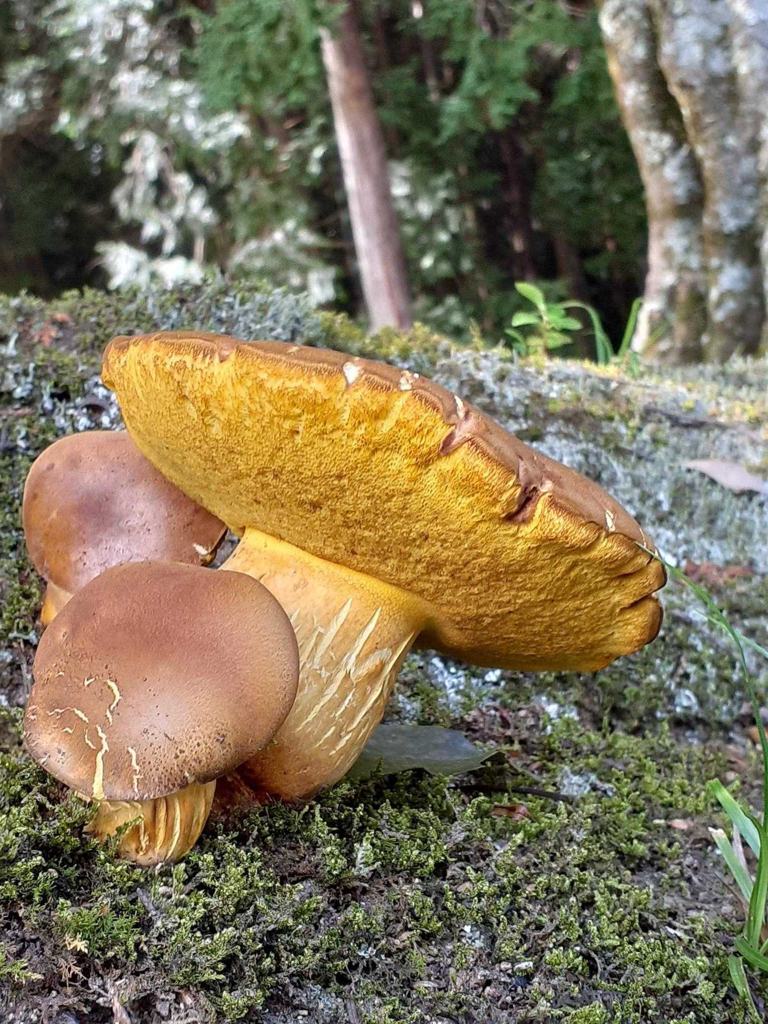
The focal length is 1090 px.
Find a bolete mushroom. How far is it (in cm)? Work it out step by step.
Location: (381, 529)
Endpoints: (102, 369), (618, 655)
Span in pixels = sqrt((618 - 102)^2 + (655 - 369)^2) = 590 px
Real span: about 11.5 cm
Depth = focal length * real span / span in pixels = 1090 * 11.5 / 590 = 21.2 cm
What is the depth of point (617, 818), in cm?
27.5
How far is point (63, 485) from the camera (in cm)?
23.9
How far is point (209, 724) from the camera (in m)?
0.192
